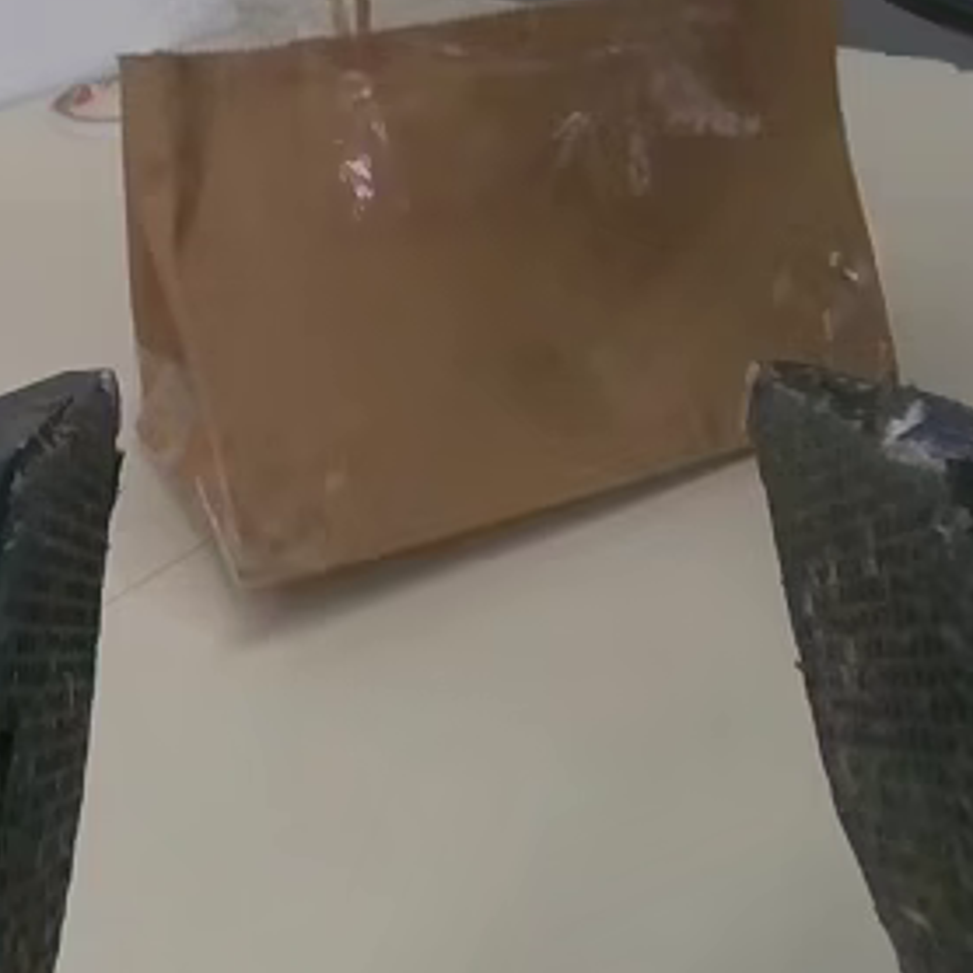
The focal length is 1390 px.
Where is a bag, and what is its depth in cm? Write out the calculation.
Pixel: (502, 264)
Edges: (133, 335), (866, 220)
Apparent size = sqrt((866 - 133)**2 + (335 - 220)**2) = 742 px
Actual size ~ 19.9 cm
Depth = focal length * actual size / apparent size = 1390 * 19.9 / 742 = 37.3 cm
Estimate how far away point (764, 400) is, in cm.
9.9
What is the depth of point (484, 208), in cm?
34.2
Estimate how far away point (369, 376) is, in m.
0.32
